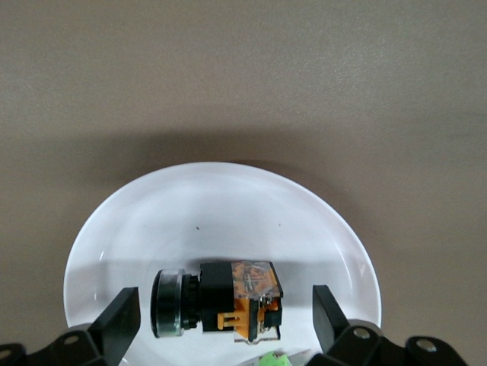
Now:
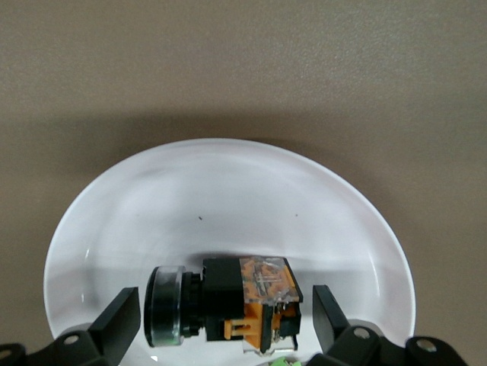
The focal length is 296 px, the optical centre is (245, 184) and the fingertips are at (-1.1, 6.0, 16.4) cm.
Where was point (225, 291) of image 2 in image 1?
[218, 289]
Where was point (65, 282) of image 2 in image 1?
[81, 284]
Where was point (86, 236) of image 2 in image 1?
[100, 245]
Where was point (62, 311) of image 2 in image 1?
[78, 309]
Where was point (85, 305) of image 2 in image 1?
[97, 303]
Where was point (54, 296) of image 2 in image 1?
[72, 296]
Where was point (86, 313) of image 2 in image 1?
[97, 311]
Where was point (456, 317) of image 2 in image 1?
[419, 310]
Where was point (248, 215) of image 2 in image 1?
[238, 225]
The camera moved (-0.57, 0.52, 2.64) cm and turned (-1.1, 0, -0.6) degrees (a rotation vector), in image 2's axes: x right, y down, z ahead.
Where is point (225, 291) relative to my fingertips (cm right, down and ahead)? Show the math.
Match in image 1: (218, 289)
Lens distortion: small
Without the rotation = (218, 289) rotated by (1.1, 0, 0.6) degrees = (217, 282)
Shift in y = 282 − 291 = -9 px, too small to triangulate
Depth ≈ 12.8 cm
Right of the camera = (x − centre x) × depth ÷ focal length = (225 − 245) × 12.8 ÷ 296 = -0.9 cm
Down from the camera = (y − centre y) × depth ÷ focal length = (291 − 184) × 12.8 ÷ 296 = 4.6 cm
From the fingertips = (right, down, depth) − fingertips = (-0.9, 4.6, 12.8) − (-1.1, 6.0, 16.4) = (0.2, -1.4, -3.6) cm
Between the fingers? maybe
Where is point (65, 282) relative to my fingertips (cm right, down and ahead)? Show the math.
Match in image 1: (81, 284)
Lens distortion: small
Without the rotation = (81, 284) rotated by (1.1, 0, 0.6) degrees = (81, 276)
Shift in x = 81 − 65 = 16 px
Pixels from centre = 81 − 245 = -164 px
Depth = (focal length × move right − pixels from centre × move ahead) ÷ shift = (296 × (-0.57) − (-164) × 2.64) ÷ 16 = (-168.72 − (-432.96)) ÷ 16 = 264.24 ÷ 16 = 16.5 cm
Right of the camera ≈ -10.2 cm
Down from the camera ≈ 5.6 cm
From the fingertips = (right, down, depth) − fingertips = (-10.2, 5.6, 16.5) − (-1.1, 6.0, 16.4) = (-9.1, -0.4, 0.1) cm
Between the fingers? no
